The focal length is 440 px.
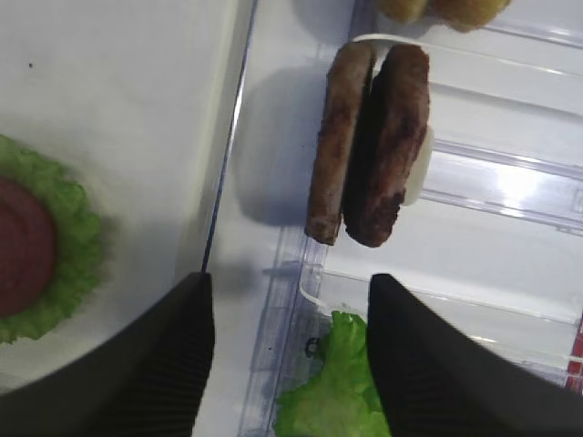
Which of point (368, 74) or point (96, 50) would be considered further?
point (96, 50)

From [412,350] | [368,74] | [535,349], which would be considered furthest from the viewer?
[535,349]

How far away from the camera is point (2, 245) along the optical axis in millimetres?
237

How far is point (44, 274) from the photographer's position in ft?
0.78

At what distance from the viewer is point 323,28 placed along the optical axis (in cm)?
25.5

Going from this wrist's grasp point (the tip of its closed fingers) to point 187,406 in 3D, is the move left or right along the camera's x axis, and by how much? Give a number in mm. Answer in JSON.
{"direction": "left", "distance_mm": 23}

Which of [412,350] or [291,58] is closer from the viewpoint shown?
[412,350]

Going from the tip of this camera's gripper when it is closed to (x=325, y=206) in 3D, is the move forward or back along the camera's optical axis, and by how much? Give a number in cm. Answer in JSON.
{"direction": "forward", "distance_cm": 5.4}

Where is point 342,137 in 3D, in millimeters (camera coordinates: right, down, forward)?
(18, -25, 166)

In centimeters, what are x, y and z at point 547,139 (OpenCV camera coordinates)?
(14.4, -3.7, 25.6)

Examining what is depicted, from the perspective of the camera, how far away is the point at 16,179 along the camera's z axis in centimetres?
24.2

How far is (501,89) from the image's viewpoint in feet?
0.83

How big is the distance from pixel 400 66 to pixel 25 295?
8.74 inches

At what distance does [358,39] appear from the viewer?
0.832ft

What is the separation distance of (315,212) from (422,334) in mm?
99

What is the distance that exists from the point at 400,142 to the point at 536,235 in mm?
144

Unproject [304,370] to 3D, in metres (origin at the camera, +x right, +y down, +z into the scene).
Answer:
(0.006, 0.099, 0.268)

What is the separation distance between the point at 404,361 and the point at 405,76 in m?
0.12

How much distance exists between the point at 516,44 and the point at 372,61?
0.12 meters

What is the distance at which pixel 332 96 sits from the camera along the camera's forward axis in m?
0.17

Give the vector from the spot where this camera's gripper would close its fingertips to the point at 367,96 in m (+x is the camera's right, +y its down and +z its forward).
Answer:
(0.030, -0.069, 0.059)

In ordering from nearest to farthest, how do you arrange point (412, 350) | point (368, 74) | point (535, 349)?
point (412, 350)
point (368, 74)
point (535, 349)

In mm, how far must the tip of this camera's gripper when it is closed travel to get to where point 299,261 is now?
143

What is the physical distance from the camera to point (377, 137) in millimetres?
170

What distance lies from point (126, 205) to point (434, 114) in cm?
18.7

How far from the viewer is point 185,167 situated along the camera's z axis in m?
0.26

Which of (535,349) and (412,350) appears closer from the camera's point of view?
(412,350)
